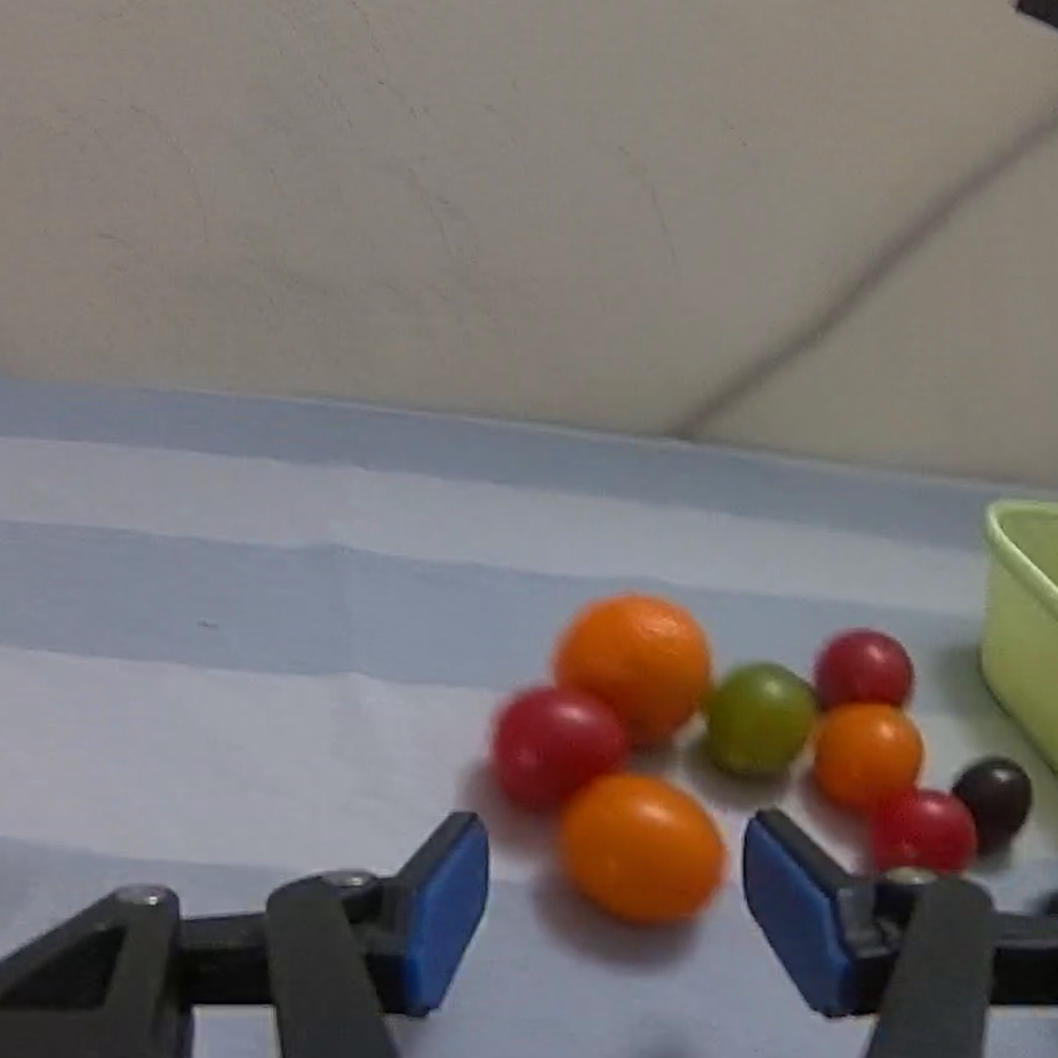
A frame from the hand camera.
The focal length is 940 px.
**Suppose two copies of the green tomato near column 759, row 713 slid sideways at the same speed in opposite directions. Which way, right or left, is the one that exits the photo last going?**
left

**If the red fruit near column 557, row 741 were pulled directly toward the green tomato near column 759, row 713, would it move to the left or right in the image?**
right

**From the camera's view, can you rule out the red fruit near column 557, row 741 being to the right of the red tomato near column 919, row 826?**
yes

